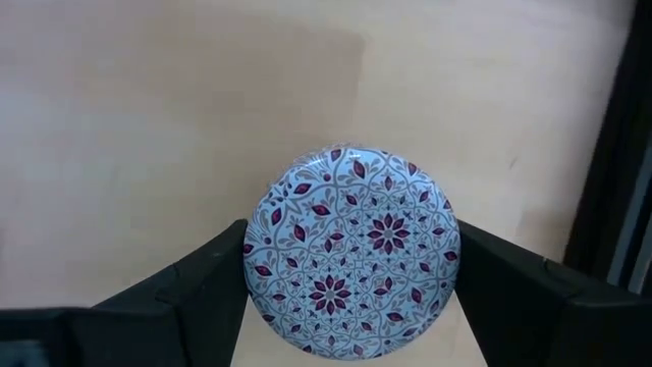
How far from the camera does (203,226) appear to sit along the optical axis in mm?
116

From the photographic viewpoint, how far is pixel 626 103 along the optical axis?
0.140m

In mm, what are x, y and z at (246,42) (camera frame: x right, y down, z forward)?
(-25, -45, 107)

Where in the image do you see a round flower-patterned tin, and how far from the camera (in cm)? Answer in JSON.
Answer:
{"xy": [350, 262], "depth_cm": 9.1}

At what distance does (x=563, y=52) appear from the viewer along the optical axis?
131 mm

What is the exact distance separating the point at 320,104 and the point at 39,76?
0.279 feet

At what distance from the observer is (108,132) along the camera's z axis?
104 millimetres

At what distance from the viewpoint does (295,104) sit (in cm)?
11.4

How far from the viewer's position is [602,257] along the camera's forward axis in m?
0.144

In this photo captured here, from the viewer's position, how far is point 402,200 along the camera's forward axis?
0.288 ft

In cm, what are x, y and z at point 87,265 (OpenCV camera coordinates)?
(-8.0, 2.8, 11.0)

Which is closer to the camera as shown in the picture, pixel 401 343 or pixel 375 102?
pixel 401 343

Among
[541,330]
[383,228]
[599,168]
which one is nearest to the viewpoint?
[541,330]

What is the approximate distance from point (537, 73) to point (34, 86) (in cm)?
17.4

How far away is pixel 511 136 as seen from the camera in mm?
134

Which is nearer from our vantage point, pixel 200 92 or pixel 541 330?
pixel 541 330

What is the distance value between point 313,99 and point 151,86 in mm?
52

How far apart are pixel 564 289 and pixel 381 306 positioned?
0.151 ft
